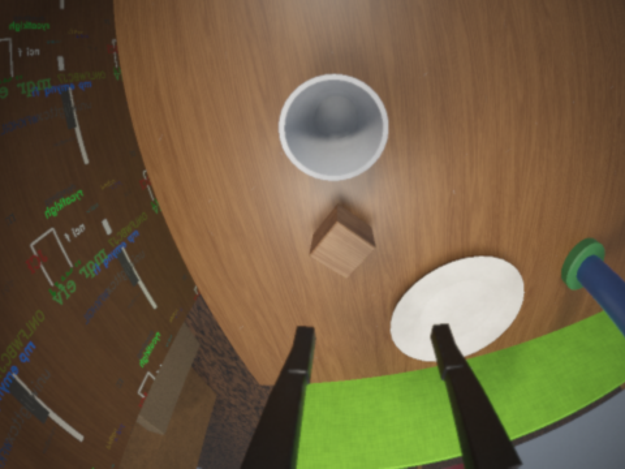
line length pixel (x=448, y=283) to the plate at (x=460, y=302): 48 millimetres
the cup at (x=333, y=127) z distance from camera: 249 millimetres
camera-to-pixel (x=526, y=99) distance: 208 millimetres
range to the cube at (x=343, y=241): 258 millimetres
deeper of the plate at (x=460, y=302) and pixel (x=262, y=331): pixel (x=262, y=331)
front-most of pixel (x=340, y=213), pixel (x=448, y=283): pixel (x=340, y=213)
